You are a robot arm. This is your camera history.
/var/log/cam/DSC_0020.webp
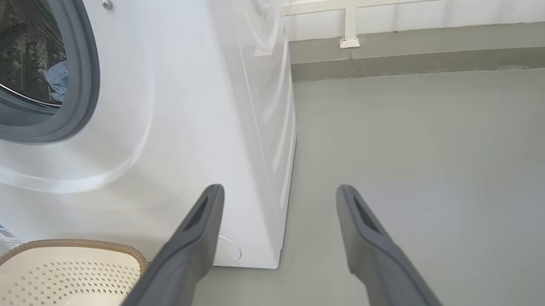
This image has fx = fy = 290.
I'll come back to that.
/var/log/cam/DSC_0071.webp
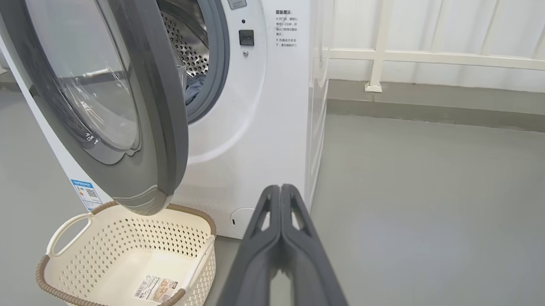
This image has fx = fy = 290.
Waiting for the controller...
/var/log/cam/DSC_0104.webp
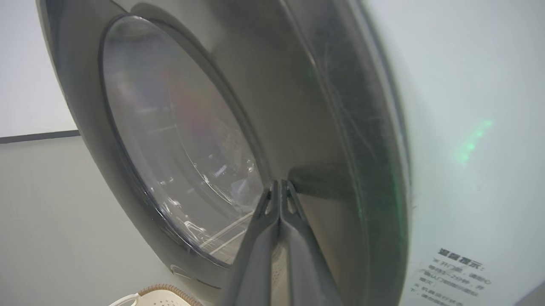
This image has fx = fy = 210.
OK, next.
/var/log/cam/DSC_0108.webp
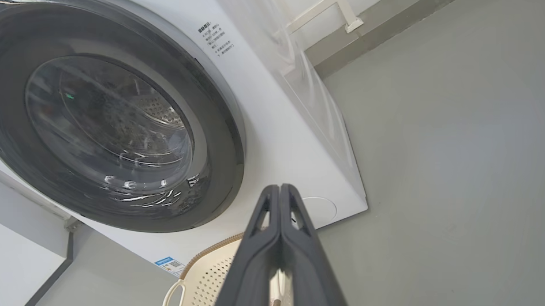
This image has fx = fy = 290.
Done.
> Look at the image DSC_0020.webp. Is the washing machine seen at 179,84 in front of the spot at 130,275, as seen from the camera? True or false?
True
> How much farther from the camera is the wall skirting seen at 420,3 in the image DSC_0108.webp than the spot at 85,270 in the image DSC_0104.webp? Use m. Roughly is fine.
0.38
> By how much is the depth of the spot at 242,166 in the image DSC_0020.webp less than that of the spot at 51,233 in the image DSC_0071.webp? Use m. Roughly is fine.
0.38
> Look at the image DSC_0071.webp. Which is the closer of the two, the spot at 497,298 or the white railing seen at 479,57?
spot at 497,298
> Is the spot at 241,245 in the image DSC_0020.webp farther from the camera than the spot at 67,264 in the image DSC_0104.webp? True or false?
False
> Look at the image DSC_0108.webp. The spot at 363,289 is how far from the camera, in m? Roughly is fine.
0.49
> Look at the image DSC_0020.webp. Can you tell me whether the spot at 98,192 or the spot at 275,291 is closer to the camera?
spot at 98,192
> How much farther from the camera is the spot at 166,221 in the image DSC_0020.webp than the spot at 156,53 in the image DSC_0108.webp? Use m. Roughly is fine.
0.06
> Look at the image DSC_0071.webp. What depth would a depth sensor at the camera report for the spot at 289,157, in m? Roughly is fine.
0.45
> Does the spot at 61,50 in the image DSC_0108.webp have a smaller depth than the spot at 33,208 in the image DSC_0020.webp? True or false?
True
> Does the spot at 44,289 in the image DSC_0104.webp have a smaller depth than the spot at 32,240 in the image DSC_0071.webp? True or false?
True
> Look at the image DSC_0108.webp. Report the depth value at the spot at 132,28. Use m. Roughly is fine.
0.31
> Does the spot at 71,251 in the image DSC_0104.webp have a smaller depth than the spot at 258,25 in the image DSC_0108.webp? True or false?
False
